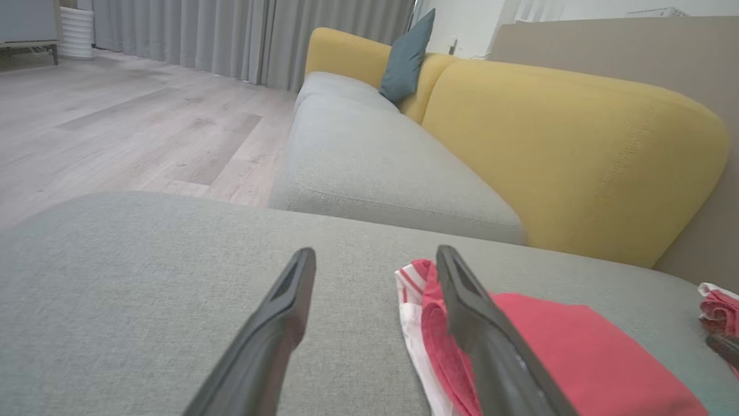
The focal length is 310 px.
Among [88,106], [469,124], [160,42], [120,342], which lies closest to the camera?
[120,342]

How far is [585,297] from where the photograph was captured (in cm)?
36.7

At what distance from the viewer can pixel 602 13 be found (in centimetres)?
134.0

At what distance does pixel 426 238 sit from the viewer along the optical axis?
42.9cm

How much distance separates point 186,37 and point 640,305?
12.865 ft

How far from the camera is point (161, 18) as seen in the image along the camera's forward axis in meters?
3.024

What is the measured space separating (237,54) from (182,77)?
0.696 metres

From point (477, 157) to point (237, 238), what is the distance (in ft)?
2.892

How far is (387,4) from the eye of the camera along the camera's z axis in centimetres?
325.3

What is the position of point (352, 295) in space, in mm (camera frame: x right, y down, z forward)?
(-15, 79, 275)

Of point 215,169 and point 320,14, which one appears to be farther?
point 320,14

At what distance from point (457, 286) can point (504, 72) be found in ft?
3.793

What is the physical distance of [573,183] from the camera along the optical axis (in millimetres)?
652

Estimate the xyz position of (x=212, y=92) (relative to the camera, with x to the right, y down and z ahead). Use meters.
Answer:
(-1.242, -0.915, 2.521)

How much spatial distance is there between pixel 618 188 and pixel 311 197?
59.5 cm

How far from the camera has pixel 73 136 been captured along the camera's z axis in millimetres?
1242

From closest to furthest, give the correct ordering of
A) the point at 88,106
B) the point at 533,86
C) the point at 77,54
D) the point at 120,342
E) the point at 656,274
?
the point at 120,342 → the point at 656,274 → the point at 533,86 → the point at 88,106 → the point at 77,54

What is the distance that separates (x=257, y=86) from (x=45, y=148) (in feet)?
7.674

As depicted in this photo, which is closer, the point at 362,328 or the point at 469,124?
the point at 362,328

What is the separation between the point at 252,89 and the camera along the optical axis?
9.882 feet

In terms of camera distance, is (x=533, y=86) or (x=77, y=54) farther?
(x=77, y=54)

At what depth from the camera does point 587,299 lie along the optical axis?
36.2 centimetres

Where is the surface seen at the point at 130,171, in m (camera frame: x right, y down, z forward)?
(-0.859, -0.133, 1.118)
